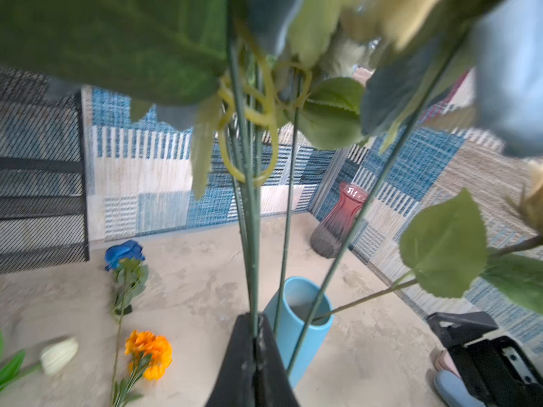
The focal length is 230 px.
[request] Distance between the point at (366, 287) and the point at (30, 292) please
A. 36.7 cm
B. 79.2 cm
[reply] B
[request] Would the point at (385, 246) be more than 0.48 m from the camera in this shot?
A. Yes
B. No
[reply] A
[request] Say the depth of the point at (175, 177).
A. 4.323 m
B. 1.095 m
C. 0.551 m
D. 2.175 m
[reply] C
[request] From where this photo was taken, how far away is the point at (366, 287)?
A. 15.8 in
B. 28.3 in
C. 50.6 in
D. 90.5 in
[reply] B
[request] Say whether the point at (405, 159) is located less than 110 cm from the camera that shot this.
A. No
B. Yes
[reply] B
